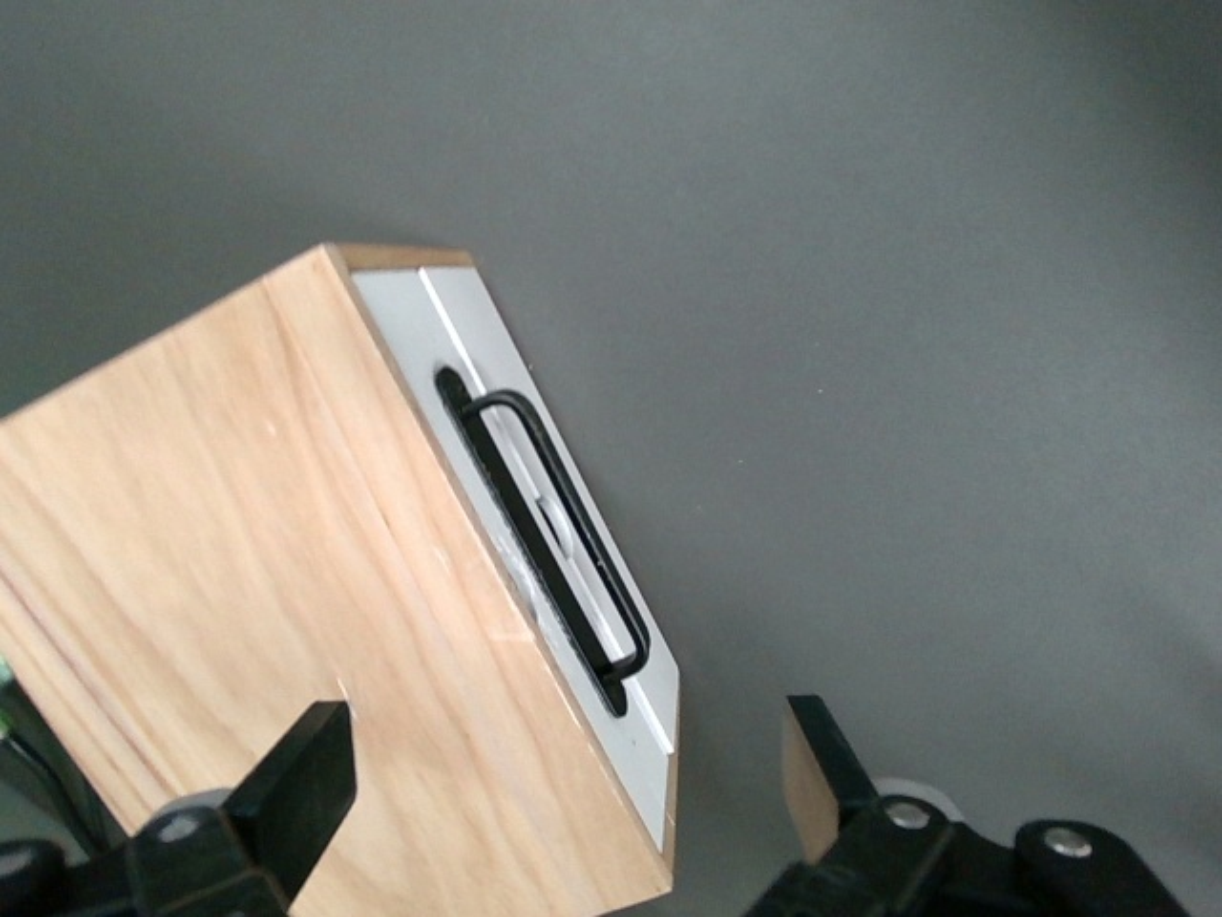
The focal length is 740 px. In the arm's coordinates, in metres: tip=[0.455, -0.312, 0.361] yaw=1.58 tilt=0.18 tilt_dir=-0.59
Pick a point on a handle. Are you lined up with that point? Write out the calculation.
Handle: at (556, 554)
Where the gripper would land: (654, 433)
Gap right in the picture ≈ -0.046 m
Gap up in the picture ≈ -0.043 m
Picture right, in the arm's axes = (cos(yaw), sin(yaw)) = (cos(1.58), sin(1.58)) = (-0.009, 1.000)
Picture up, in the arm's axes = (-sin(yaw), cos(yaw)) = (-1.000, -0.009)
Move = gap right × picture right + gap up × picture up = -0.046 × (-0.009, 1.000) + (-0.043) × (-1.000, -0.009) = (0.043, -0.046) m
Target = tip + move = (0.455, -0.312) + (0.043, -0.046) = (0.498, -0.358) m
Length of the move = √(0.043² + (-0.046)²) = 0.063 m
Lined up (within 0.02 m)? 0.063 ≥ 0.02, so no
